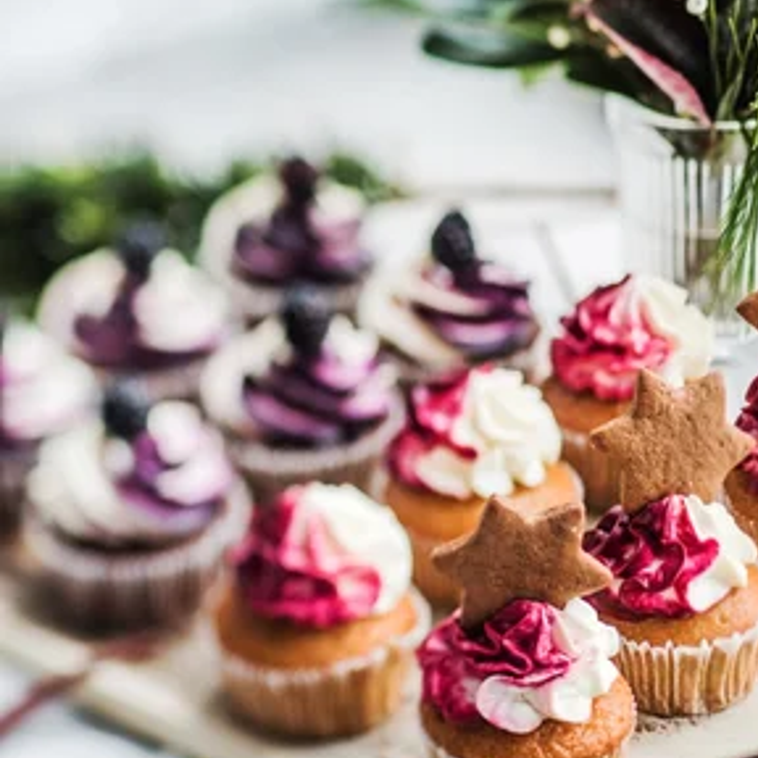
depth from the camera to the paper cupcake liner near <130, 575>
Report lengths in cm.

Somewhere near 100.5 cm.

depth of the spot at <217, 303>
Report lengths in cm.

Somewhere near 113.8 cm.

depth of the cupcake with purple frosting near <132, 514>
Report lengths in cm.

Somewhere near 100.5 cm.

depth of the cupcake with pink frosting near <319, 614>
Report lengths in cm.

Somewhere near 89.2 cm.

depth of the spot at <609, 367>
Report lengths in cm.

Somewhere near 81.4 cm.

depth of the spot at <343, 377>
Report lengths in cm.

Somewhere near 103.0 cm.

